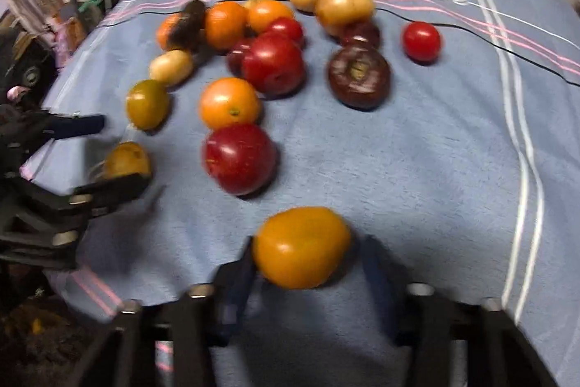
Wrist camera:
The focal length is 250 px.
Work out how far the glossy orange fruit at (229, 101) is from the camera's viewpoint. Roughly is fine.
13 centimeters

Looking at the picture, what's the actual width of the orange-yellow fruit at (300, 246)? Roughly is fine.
4 centimeters

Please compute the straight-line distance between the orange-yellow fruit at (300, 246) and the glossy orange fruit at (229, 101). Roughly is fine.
9 centimeters

